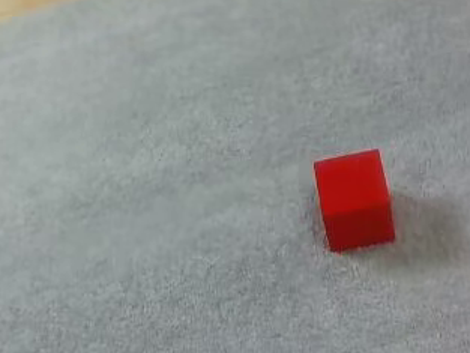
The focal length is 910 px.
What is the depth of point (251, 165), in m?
0.59
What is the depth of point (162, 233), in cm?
57.0
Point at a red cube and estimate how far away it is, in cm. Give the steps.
Location: (350, 181)
Endpoints: (346, 154), (363, 246)
Span in pixels = sqrt((363 - 346)**2 + (246 - 154)**2) = 94 px
Physical span ~ 5.4 cm
Depth = focal length * physical span / span in pixels = 910 * 5.4 / 94 = 52.3 cm
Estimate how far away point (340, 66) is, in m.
0.62
